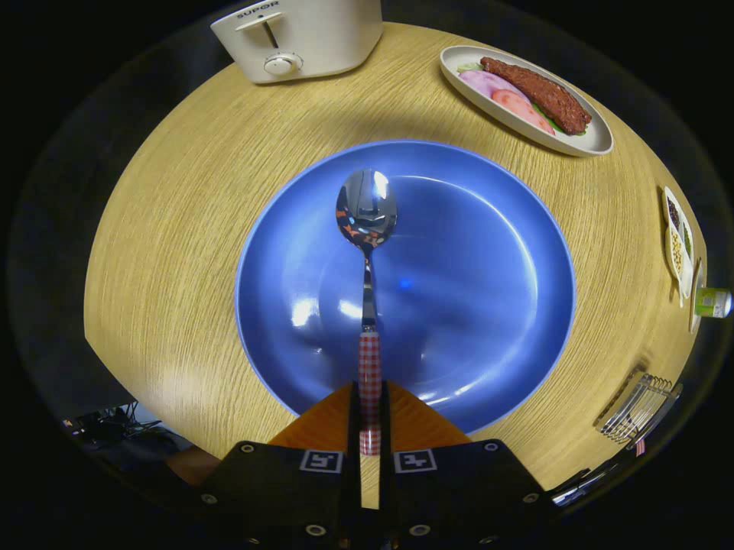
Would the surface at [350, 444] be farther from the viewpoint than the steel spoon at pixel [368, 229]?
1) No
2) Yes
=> 1) No
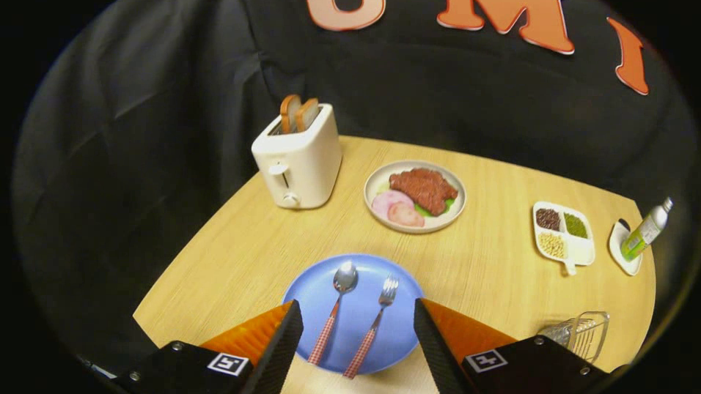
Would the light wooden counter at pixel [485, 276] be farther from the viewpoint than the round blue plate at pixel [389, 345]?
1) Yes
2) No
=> 1) Yes
